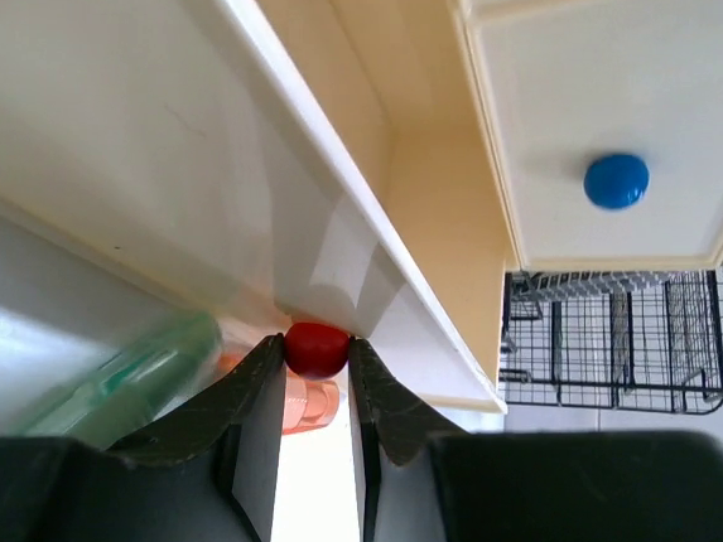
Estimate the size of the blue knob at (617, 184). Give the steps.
Physical span: about 1.8 cm
Endpoints: (617, 154), (617, 209)
Apparent span = 209 - 154 = 55 px
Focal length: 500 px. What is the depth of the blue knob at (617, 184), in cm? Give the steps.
Depth = focal length * physical span / apparent span = 500 * 1.8 / 55 = 16.4 cm
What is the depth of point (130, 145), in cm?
7.5
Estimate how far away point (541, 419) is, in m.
0.792
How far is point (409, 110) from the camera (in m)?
0.265
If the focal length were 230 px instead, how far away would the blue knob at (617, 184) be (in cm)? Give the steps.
Depth = focal length * physical span / apparent span = 230 * 1.8 / 55 = 7.5 cm
